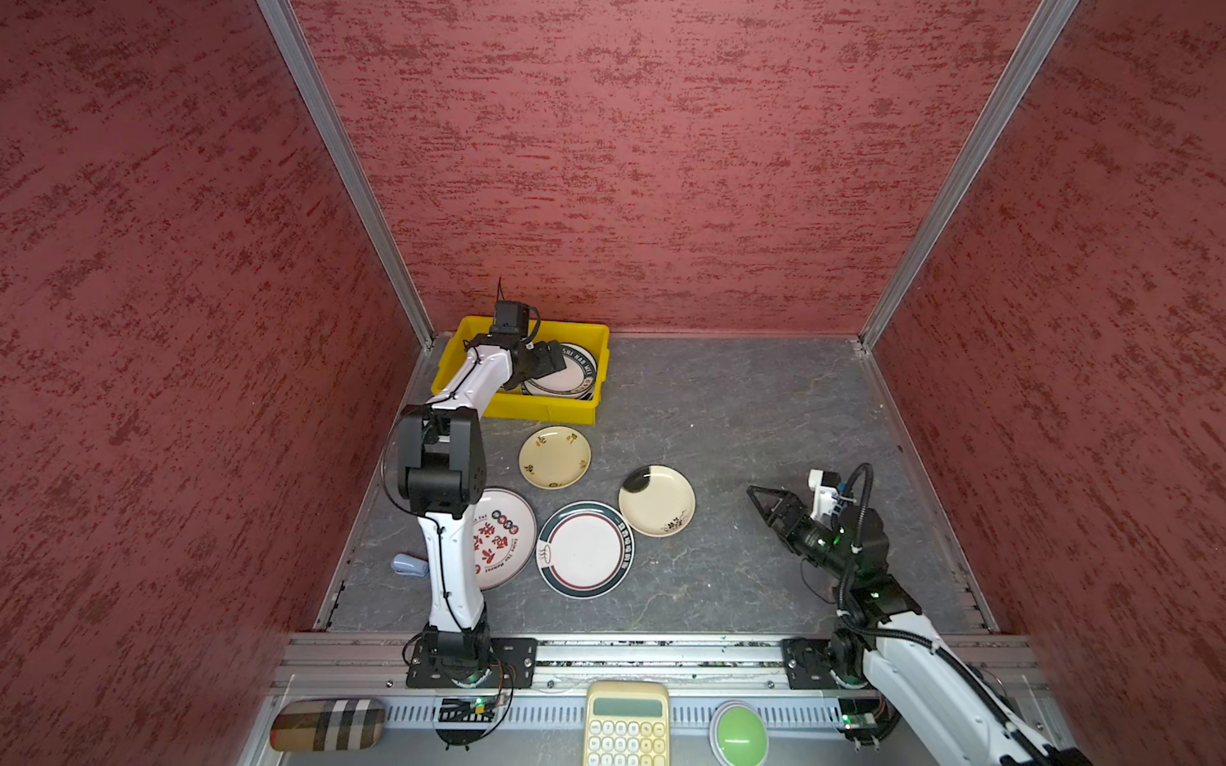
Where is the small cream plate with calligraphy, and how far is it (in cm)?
(553, 457), 99.4 cm
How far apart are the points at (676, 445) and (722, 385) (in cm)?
22.0
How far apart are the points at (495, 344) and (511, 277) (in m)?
0.45
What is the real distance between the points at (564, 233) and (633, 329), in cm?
34.5
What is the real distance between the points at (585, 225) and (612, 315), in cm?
27.9
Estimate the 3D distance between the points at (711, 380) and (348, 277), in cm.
83.7
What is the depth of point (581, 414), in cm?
103.2
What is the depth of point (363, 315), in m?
0.98
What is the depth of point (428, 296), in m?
1.19
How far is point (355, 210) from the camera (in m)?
0.97
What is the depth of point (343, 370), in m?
0.92
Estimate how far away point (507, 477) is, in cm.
97.9
